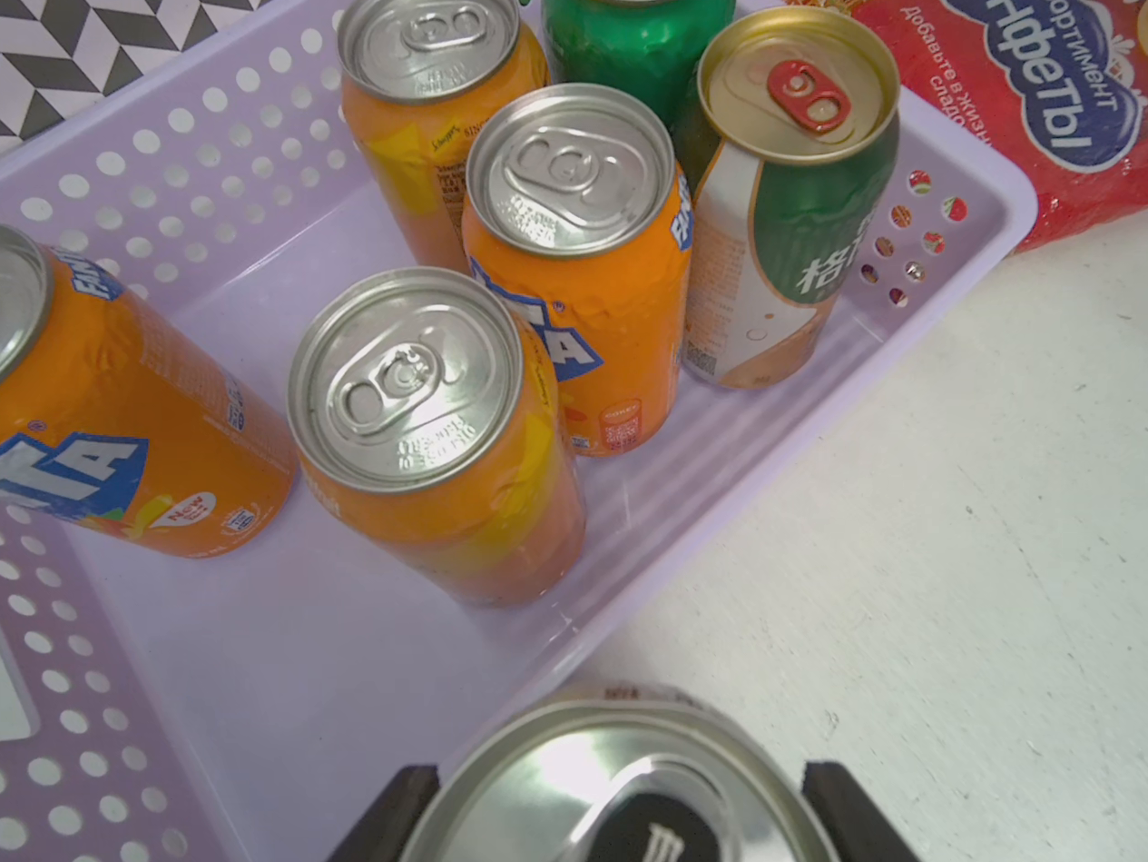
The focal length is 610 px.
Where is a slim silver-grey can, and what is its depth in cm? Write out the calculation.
Position in the image: (612, 850)
Endpoints: (426, 812), (811, 812)
Span in pixels = 811 - 426 = 385 px
Actual span ≈ 4.6 cm
Depth = focal length · actual span / span in pixels = 610 · 4.6 / 385 = 7.3 cm
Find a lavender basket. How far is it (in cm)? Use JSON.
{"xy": [47, 701], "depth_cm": 18.4}
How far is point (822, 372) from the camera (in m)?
0.265
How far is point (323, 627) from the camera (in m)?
0.236
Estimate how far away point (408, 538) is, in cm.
14.9
